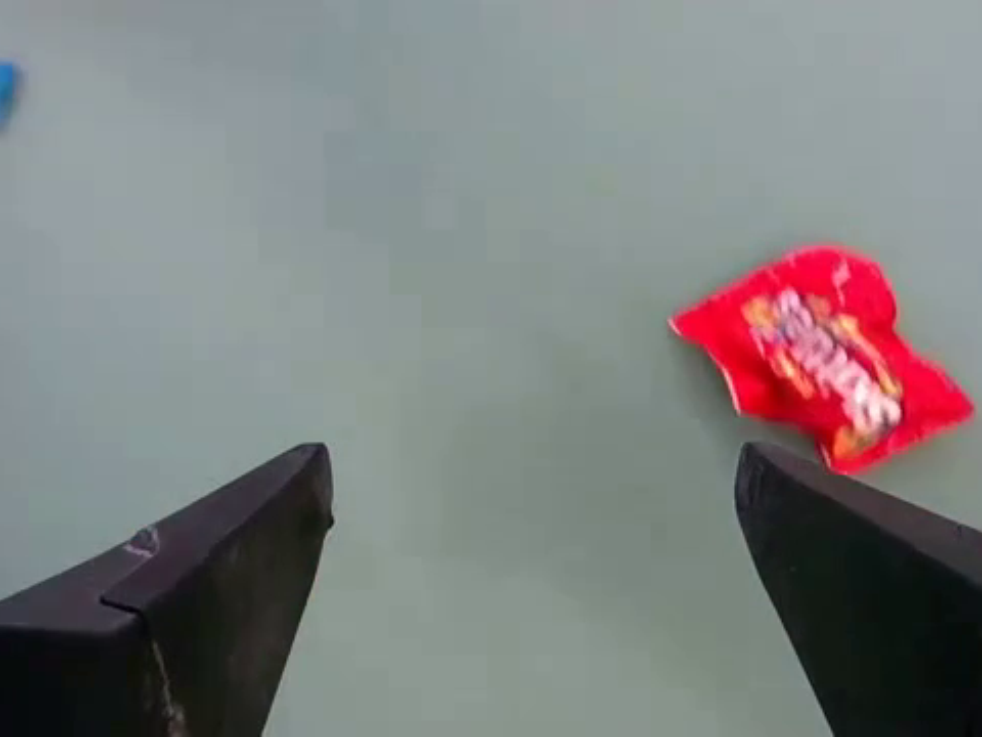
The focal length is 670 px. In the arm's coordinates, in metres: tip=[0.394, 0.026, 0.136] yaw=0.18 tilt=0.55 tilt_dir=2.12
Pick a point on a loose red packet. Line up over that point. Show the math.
Loose red packet: at (825, 383)
Where the gripper would land: (596, 472)
Offset right in the picture ≈ 0.078 m
Offset up in the picture ≈ 0.030 m
Picture right, in the arm's axes = (cos(yaw), sin(yaw)) = (cos(0.18), sin(0.18)) = (0.984, 0.179)
Picture up, in the arm's axes = (-sin(yaw), cos(yaw)) = (-0.179, 0.984)
Move = offset right × picture right + offset up × picture up = 0.078 × (0.984, 0.179) + 0.030 × (-0.179, 0.984) = (0.071, 0.043) m
Target = tip + move = (0.394, 0.026) + (0.071, 0.043) = (0.465, 0.069) m
Length of the move = √(0.071² + 0.043²) = 0.083 m
Lined up to begin with (within 0.02 m)? 0.083 ≥ 0.02, so no
